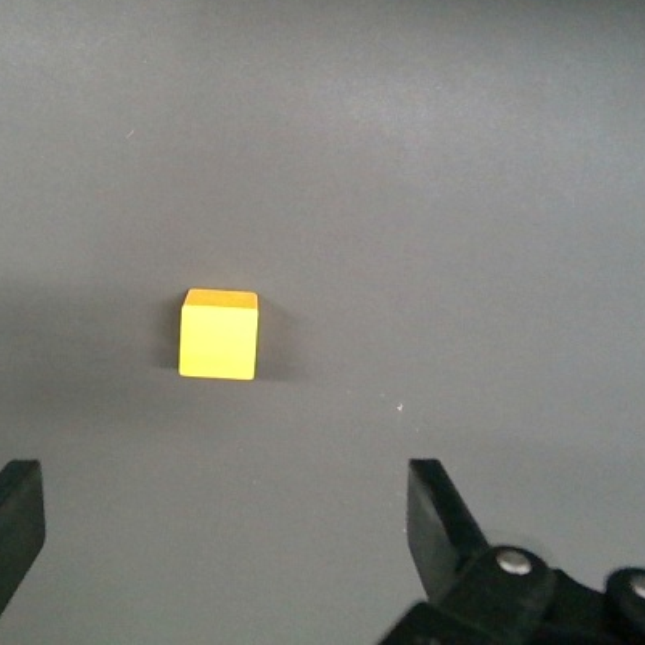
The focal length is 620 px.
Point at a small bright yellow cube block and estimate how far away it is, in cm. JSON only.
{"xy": [219, 319], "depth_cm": 41.2}
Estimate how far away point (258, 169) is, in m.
0.443
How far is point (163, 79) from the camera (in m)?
0.431
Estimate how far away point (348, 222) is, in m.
0.450
